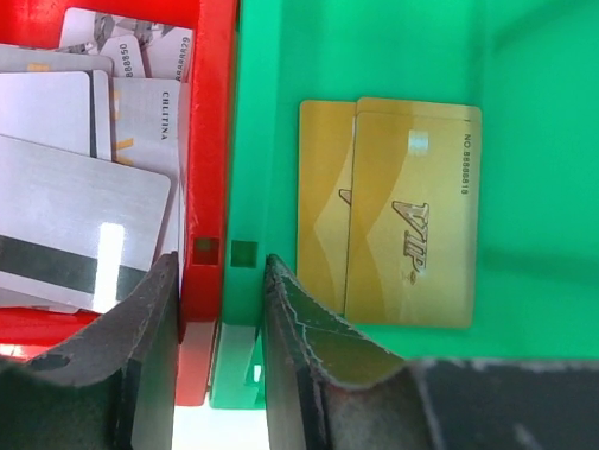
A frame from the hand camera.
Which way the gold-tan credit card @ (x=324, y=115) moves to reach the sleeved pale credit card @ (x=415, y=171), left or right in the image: right.
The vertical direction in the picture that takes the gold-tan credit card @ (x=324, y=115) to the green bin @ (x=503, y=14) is up.
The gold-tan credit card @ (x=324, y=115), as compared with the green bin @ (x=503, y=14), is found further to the left in the image.
